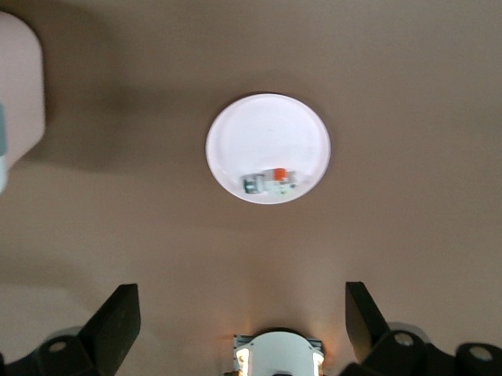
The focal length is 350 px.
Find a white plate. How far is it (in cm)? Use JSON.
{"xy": [264, 132], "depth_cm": 52.9}
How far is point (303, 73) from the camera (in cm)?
49.4
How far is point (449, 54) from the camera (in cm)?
47.7
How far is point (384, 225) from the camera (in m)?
0.61
